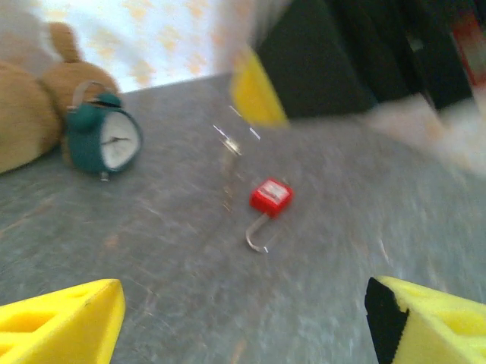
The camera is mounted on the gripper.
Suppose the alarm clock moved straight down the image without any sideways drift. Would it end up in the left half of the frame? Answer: yes
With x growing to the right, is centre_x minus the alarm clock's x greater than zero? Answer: yes
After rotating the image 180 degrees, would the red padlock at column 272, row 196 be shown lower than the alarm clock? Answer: no
